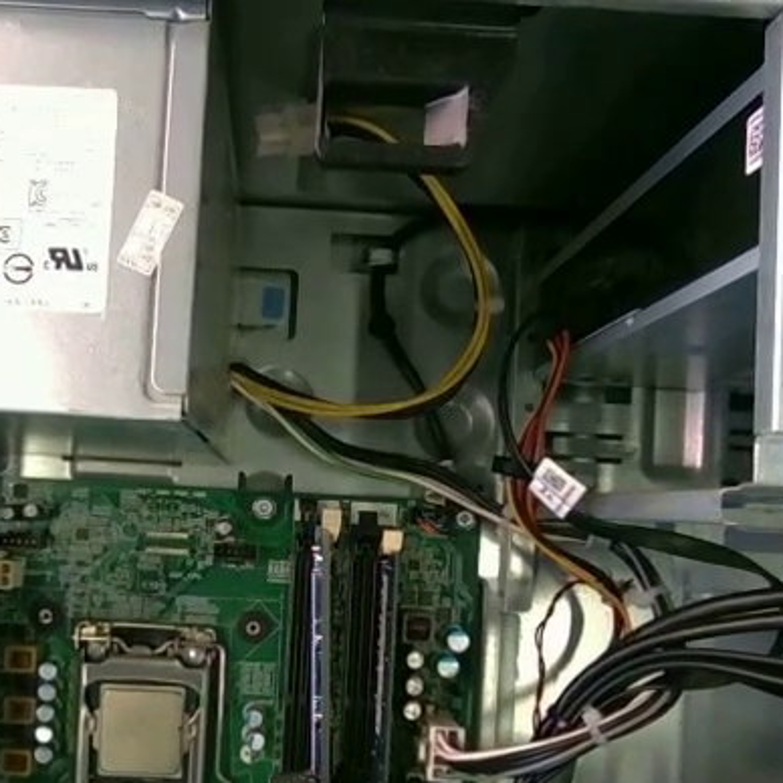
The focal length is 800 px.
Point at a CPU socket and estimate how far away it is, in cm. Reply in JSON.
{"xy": [146, 705], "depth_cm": 28.1}
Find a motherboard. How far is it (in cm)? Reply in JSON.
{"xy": [73, 670], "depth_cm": 28.5}
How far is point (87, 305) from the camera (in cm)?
14.8
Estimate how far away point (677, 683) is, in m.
0.220
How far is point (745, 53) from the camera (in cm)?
16.0
